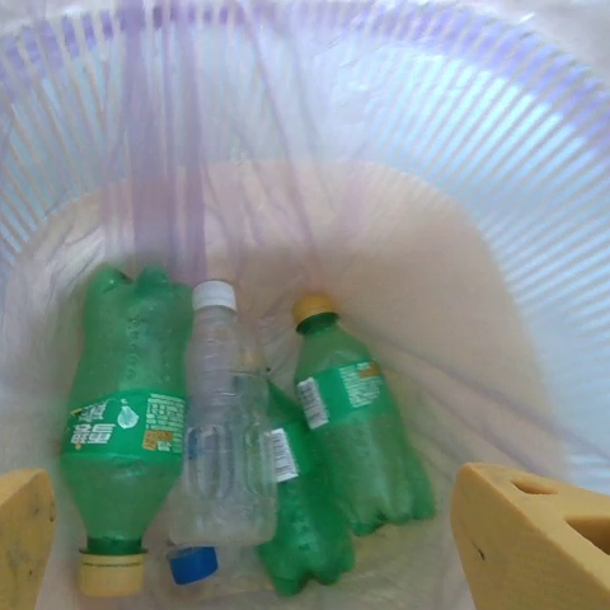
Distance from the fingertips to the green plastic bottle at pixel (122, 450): 15.7 cm.
